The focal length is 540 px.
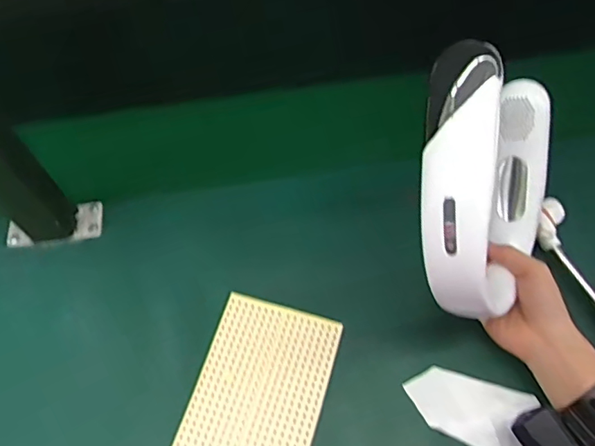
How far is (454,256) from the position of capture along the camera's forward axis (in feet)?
1.237

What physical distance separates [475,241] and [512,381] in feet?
0.560

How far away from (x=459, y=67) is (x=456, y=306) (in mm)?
177

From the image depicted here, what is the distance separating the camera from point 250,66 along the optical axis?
0.673 metres

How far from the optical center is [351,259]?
1.876 ft

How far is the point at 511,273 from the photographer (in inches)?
18.68

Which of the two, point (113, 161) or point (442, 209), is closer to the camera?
point (442, 209)

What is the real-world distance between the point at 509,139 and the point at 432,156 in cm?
15.0

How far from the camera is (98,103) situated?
71.1cm

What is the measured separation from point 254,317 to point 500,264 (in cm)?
23.3

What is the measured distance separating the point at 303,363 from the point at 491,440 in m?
0.174

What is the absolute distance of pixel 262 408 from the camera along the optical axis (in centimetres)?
48.3

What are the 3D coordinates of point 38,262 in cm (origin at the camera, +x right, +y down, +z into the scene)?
(-26.9, 4.1, 55.9)

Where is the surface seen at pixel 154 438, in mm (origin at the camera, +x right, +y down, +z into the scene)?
(-125, 189, 467)

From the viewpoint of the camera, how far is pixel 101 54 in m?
0.698

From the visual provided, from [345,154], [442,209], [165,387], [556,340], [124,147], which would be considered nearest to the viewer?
[442,209]

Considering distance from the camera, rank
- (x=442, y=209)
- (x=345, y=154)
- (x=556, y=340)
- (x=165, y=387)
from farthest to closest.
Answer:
(x=345, y=154)
(x=165, y=387)
(x=556, y=340)
(x=442, y=209)

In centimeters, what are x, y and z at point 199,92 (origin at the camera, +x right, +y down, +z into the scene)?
(-12.8, -17.0, 70.2)

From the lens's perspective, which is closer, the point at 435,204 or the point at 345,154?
the point at 435,204

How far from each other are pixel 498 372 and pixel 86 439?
0.364 meters

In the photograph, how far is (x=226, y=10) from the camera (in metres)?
0.661

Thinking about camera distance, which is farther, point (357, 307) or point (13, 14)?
point (13, 14)

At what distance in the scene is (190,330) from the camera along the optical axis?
529 millimetres
